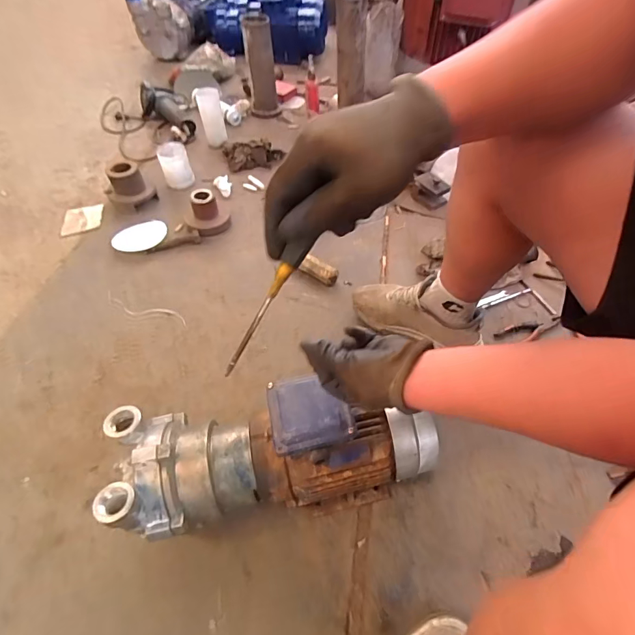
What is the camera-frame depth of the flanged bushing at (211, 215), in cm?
107.7
